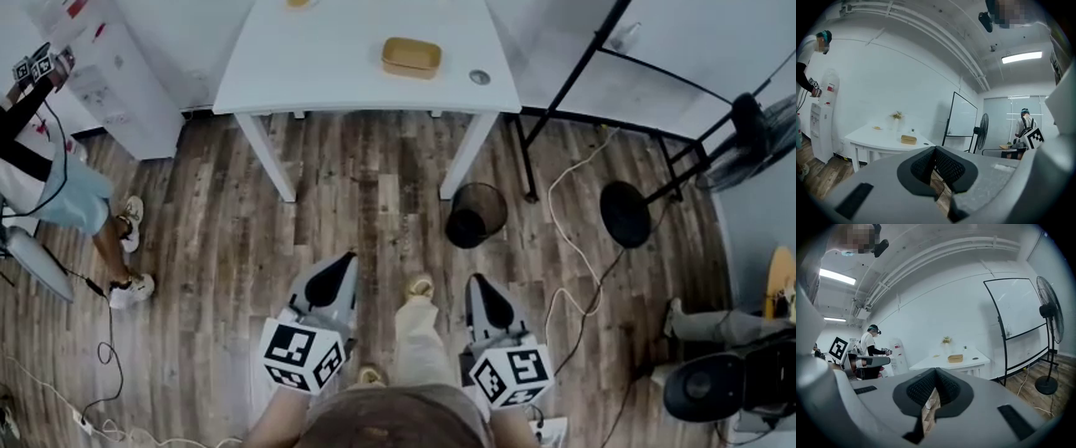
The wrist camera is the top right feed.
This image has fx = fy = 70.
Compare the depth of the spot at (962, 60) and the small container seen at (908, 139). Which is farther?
spot at (962, 60)

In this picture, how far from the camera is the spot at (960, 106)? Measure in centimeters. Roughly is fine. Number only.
145

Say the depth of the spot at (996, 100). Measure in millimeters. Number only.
2043

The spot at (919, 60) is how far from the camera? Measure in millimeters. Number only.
1199

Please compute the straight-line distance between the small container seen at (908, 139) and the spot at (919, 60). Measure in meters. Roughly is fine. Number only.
1.50

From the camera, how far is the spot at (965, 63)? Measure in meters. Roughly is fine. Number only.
1.54

